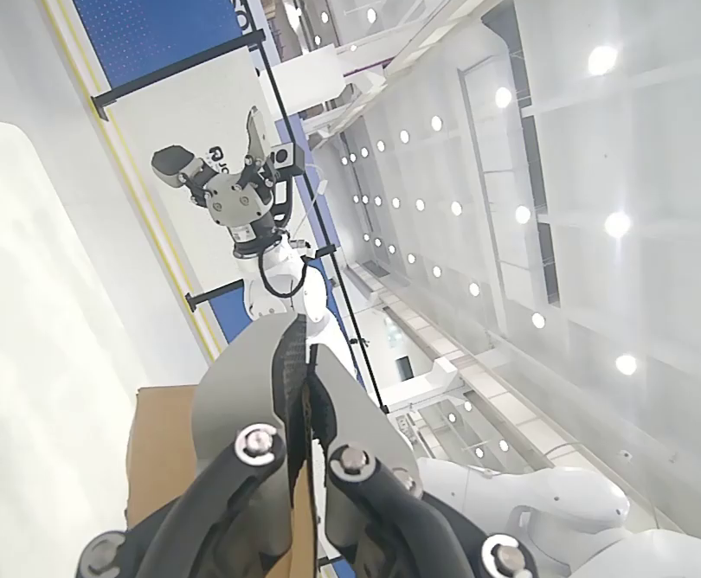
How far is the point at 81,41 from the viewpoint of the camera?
2665 mm

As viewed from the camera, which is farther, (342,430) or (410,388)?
(410,388)

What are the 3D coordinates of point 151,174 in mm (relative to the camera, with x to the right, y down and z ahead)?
(-1402, -816, 2919)

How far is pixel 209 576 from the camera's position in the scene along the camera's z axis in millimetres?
63

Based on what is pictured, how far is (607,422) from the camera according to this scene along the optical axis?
207.84 inches

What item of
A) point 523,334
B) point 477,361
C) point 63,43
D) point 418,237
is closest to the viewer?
point 63,43

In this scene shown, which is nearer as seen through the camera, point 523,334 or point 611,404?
point 611,404

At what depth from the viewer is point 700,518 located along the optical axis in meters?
4.385

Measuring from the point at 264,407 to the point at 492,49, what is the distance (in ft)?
21.188

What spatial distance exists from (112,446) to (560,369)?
6471 mm

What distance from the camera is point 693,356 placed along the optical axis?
14.022ft

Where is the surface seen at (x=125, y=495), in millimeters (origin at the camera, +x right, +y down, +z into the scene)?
(-273, 249, 447)

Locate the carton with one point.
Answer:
[159,439]

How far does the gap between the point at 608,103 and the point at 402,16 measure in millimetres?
3328

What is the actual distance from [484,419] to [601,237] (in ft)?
10.883

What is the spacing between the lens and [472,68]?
597.0cm

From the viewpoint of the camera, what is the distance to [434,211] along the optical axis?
7567 millimetres

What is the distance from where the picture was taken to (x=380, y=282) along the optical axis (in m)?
8.698
